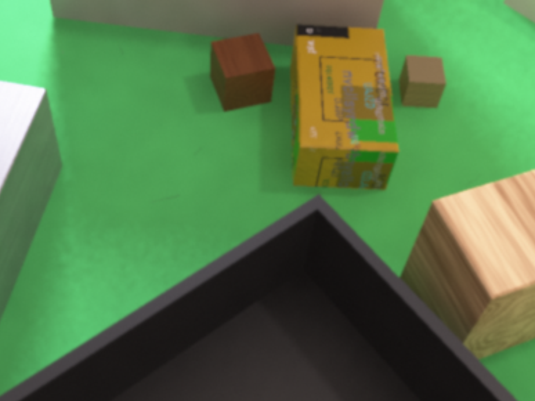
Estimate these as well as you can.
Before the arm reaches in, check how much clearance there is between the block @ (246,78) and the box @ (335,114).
Roughly 1.0 cm.
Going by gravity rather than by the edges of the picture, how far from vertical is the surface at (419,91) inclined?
Roughly 0 degrees.
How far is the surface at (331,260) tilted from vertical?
Roughly 0 degrees.
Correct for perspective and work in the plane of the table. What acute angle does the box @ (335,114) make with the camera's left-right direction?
Roughly 90 degrees.
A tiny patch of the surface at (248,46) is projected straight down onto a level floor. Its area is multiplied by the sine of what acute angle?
Roughly 90 degrees.
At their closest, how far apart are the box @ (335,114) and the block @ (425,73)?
Roughly 1.3 cm.
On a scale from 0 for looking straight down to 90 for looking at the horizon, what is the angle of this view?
Roughly 34 degrees.
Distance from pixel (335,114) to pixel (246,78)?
Roughly 4.9 cm.
